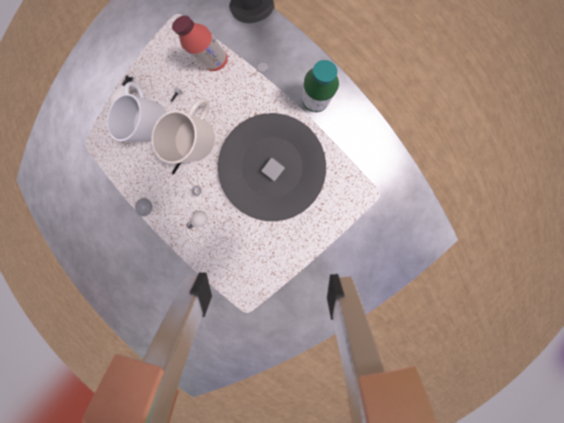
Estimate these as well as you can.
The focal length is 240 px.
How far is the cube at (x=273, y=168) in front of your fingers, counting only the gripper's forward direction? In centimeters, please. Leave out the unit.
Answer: 29.1
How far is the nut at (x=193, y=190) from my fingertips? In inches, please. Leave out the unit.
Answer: 14.5
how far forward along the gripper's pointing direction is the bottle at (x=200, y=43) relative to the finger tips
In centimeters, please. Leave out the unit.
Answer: 25.0
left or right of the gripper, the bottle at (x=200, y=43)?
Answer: left
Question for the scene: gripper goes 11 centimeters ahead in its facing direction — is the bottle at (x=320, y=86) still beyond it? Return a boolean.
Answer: true
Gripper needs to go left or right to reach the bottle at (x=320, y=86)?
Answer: right
